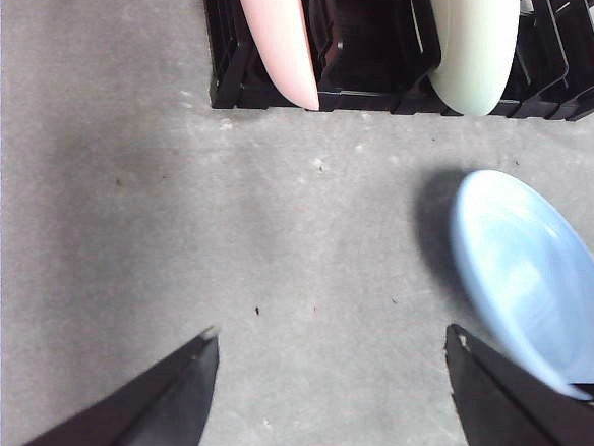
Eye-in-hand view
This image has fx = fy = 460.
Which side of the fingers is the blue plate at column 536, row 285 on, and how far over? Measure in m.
0.178 metres to the right

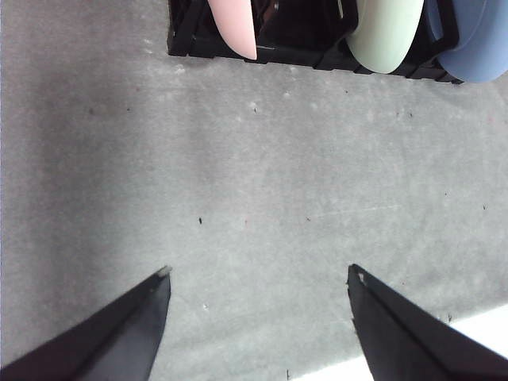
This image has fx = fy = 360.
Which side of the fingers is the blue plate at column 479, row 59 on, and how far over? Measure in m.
0.229 metres to the right

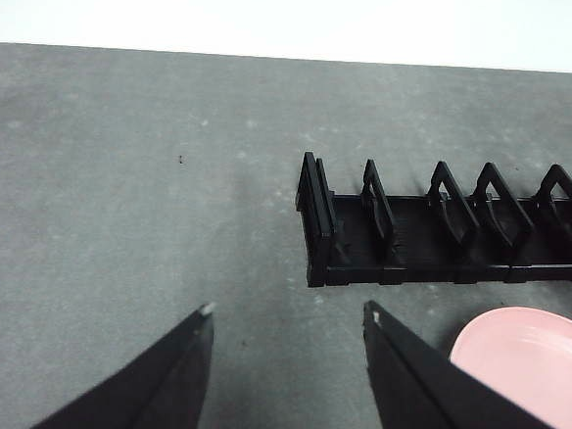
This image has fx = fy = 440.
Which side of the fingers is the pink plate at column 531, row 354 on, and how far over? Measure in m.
0.223 metres to the right

